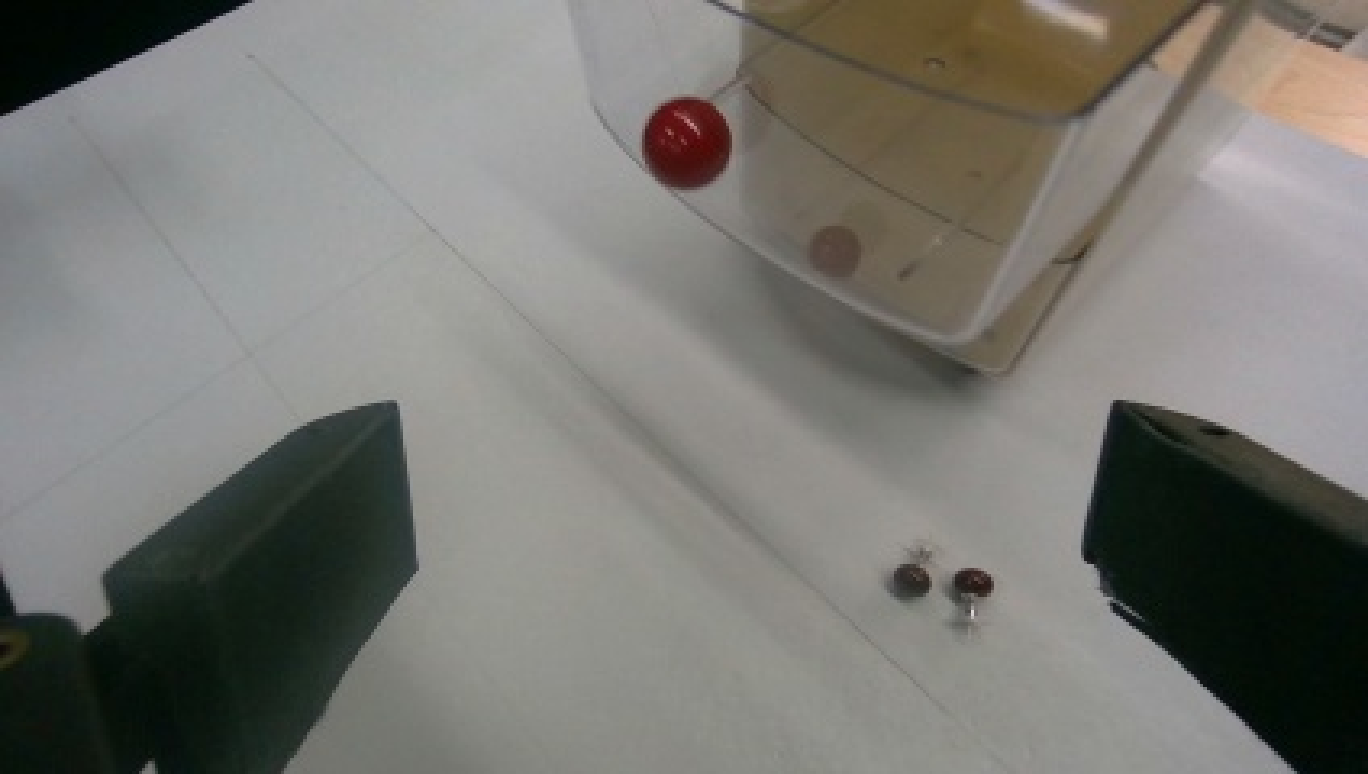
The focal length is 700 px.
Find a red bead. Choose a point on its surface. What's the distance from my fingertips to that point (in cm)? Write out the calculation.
Where the fingertips would meet: at (738, 427), depth ≈ 11.2 cm
Red bead: at (685, 137), depth ≈ 13.0 cm
Ahead = object depth - fingertip depth = 13.0 - 11.2 = 1.8 cm
Right of the fingertips ≈ -0.8 cm
Down from the fingertips ≈ -5.3 cm
Straight-line distance = sqrt(ahead^2 + right^2 + down^2) = sqrt(1.8^2 + (-0.8)^2 + (-5.3)^2) = 5.7 cm
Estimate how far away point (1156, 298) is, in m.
0.268
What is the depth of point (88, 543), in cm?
25.2
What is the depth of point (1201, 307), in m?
0.265
